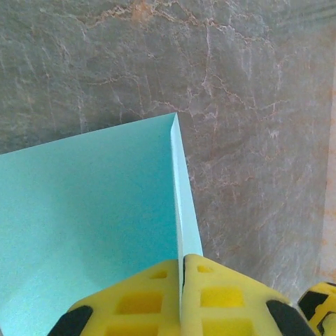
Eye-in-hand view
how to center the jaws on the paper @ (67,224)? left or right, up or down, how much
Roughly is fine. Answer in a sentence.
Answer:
To line the gripper up with the paper @ (67,224), it should move 46 mm to the left and 6 mm up.
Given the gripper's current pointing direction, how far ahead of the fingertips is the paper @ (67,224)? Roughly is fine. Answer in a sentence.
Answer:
Ignoring sideways offset, the paper @ (67,224) is ahead of the fingertips along the gripper's pointing direction by 16 mm.
